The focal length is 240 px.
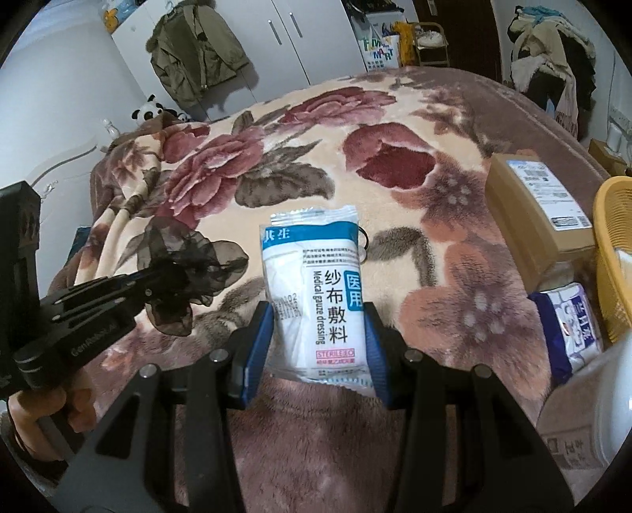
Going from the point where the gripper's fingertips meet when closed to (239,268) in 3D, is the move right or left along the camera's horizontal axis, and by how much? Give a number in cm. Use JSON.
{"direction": "left", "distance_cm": 5.9}

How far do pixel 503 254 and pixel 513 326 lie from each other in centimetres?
9.3

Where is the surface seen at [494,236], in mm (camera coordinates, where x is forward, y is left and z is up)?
(246, -232, 19)

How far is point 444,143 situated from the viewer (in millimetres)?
375

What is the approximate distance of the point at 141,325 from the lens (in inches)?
14.21

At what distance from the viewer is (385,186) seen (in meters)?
0.351

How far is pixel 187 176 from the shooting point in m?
0.776

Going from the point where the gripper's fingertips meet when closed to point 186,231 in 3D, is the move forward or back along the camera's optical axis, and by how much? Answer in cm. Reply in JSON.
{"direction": "forward", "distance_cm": 3.8}

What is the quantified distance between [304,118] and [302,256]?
737 mm

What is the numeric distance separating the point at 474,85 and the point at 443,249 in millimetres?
638

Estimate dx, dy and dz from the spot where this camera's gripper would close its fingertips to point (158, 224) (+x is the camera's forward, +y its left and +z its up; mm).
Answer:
(31, 120, 58)

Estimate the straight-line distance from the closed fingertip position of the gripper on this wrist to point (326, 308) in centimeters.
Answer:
2.6

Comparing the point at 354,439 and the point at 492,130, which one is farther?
the point at 492,130

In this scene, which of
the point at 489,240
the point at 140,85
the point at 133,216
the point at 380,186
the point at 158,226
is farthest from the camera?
the point at 140,85

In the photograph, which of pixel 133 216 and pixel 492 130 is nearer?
pixel 492 130

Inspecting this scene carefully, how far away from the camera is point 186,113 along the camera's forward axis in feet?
4.722

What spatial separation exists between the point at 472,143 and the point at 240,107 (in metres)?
1.602

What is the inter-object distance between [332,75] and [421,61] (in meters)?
0.618

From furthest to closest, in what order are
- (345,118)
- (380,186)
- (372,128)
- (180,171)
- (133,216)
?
(180,171)
(133,216)
(345,118)
(372,128)
(380,186)

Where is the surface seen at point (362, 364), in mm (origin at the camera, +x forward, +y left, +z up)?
(105, -24, -53)

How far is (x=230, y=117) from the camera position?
1.018 metres

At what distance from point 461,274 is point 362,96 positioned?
0.687 m

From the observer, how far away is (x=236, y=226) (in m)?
0.463

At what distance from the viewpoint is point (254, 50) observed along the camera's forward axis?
1130 millimetres

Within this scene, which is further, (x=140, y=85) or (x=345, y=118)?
(x=140, y=85)

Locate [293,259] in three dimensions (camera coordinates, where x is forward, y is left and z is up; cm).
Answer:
(11.6, 0.9, -0.4)

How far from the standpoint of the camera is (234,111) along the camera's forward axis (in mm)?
1482
